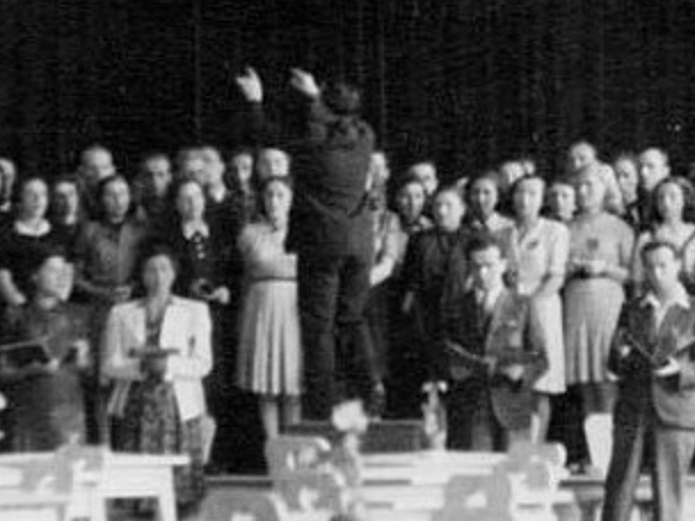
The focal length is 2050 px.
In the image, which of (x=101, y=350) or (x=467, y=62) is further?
(x=467, y=62)

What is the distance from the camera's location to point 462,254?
34.8 ft

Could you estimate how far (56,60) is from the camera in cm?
1356

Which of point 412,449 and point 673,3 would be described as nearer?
point 412,449

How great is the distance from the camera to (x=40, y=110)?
13.5 m

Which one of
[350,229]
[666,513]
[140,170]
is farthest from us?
[140,170]

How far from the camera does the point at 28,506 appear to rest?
6.72 meters

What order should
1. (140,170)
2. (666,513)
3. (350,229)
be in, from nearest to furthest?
1. (666,513)
2. (350,229)
3. (140,170)

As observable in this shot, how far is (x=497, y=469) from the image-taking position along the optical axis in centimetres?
609

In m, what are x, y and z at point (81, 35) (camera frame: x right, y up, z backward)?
(-1.75, 1.48, -13.58)

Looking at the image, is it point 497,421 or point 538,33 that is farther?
point 538,33

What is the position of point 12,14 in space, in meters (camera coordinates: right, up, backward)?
(-2.18, 1.61, -13.54)

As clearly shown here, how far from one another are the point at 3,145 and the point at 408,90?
2.66 m

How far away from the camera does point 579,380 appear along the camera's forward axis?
10.6 m

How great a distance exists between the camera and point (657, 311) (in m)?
8.36

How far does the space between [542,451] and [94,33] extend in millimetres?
6863

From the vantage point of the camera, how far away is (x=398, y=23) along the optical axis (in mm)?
13506

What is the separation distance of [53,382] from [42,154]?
318 centimetres

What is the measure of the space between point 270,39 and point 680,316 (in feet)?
19.0

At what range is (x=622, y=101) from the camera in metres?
13.3

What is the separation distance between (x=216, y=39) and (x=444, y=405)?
13.1ft

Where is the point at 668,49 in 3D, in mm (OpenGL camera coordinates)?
(2089, 1377, -13274)

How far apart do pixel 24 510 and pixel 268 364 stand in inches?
155
